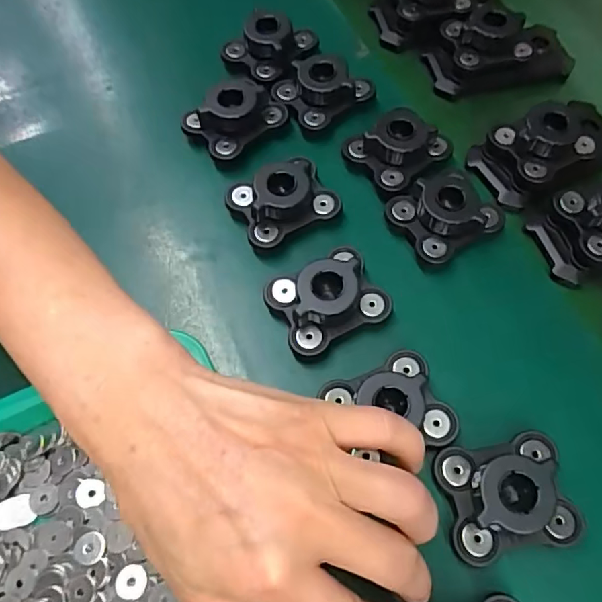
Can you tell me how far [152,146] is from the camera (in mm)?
690

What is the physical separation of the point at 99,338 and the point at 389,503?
12.2 cm

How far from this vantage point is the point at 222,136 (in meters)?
0.33

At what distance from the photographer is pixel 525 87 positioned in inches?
14.68

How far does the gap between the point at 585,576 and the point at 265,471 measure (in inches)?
8.63

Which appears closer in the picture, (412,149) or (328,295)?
(328,295)

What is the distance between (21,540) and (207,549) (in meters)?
0.12

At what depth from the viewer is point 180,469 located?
0.18 meters

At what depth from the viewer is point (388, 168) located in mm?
312

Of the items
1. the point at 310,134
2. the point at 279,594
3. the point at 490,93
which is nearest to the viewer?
the point at 279,594

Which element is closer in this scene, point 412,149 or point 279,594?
point 279,594

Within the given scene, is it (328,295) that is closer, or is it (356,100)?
(328,295)

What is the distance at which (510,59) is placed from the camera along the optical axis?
0.35 metres

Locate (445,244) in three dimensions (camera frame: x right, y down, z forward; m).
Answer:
(0.085, -0.033, 0.292)

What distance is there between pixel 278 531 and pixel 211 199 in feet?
2.09

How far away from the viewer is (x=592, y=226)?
11.14 inches

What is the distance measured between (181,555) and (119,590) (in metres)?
0.07

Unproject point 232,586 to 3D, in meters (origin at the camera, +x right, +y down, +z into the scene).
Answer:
(-0.022, 0.093, 0.167)

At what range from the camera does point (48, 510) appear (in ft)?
0.79

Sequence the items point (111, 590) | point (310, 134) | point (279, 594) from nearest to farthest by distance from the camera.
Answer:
point (279, 594) < point (111, 590) < point (310, 134)

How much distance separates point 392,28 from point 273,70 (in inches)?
4.13

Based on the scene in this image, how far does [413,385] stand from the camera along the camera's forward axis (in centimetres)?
24.2

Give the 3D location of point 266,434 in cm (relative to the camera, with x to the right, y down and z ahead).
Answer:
(-1.3, 4.9, 18.9)
